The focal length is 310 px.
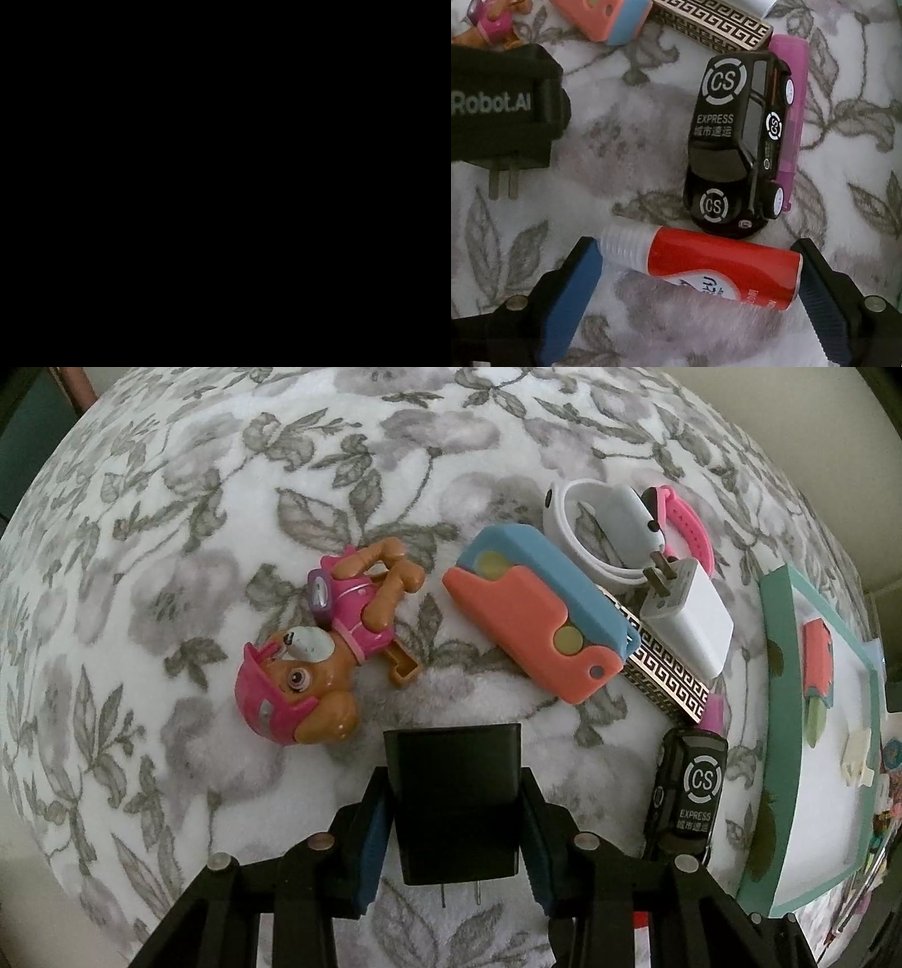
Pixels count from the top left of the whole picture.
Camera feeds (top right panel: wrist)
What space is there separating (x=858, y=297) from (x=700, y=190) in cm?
6.4

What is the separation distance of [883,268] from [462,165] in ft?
0.711

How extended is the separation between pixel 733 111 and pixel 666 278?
0.062 metres

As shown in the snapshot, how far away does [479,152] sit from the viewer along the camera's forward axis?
7.6 centimetres

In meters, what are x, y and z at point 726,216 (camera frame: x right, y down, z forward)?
(0.017, 0.011, 0.103)

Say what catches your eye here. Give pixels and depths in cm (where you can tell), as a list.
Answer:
- patterned bar (711, 16): 12.4 cm
- clear cap (626, 243)
- pink case (798, 76)
- black toy car (737, 146): 9.6 cm

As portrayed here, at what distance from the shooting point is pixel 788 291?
0.294 feet

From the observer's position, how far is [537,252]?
0.128m

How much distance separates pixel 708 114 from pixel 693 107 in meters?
0.032

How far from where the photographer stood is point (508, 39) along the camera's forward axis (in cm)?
14.6

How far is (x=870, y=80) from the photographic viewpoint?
12.7 centimetres

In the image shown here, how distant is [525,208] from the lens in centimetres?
13.2

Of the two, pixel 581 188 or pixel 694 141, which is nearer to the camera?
pixel 694 141

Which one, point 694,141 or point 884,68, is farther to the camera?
point 884,68

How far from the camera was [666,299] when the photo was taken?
0.390ft

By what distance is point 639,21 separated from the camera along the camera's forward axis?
13.1 cm

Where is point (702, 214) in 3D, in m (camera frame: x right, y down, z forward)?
(0.009, 0.011, 0.108)

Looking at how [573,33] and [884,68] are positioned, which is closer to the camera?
[884,68]
